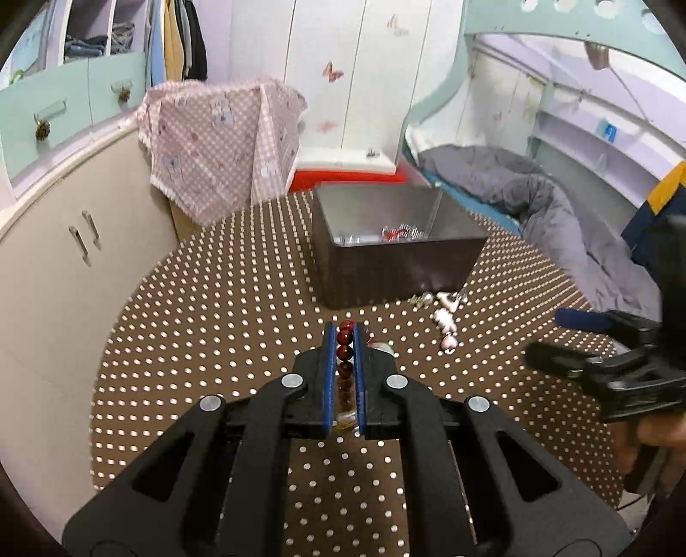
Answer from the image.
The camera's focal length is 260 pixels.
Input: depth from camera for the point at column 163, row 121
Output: 67 cm
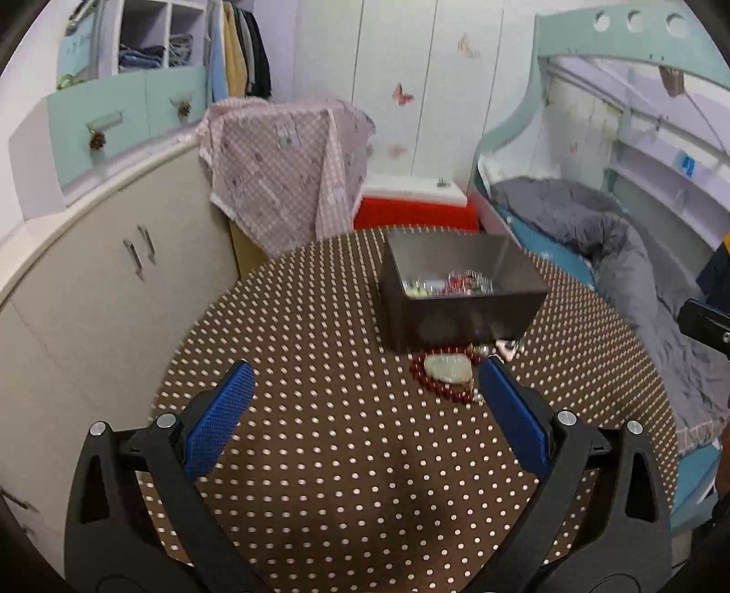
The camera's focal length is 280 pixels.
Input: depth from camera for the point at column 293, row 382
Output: 21 cm
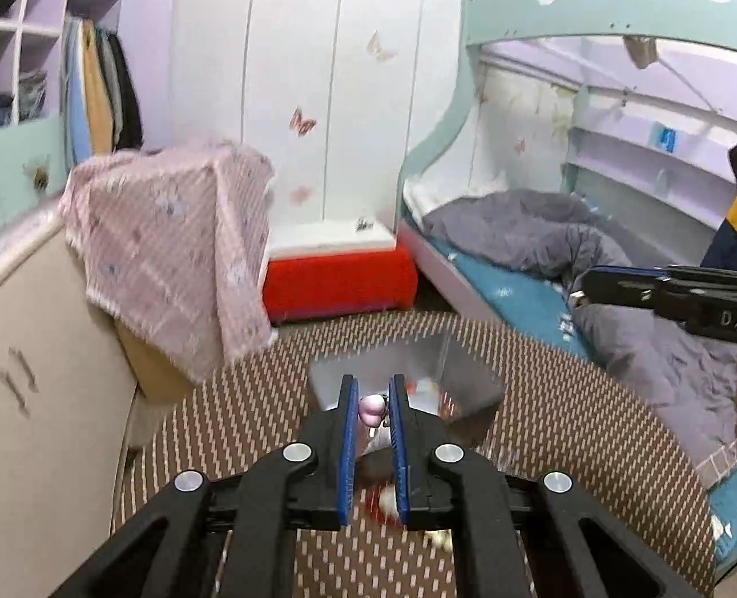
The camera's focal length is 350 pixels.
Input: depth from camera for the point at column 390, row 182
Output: 169 cm
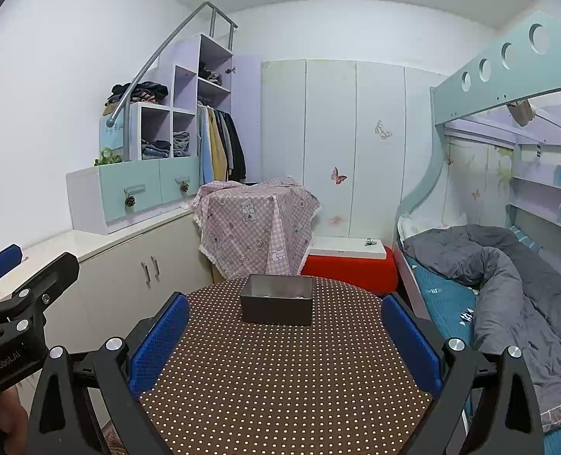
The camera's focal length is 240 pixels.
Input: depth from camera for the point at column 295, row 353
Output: 38 cm
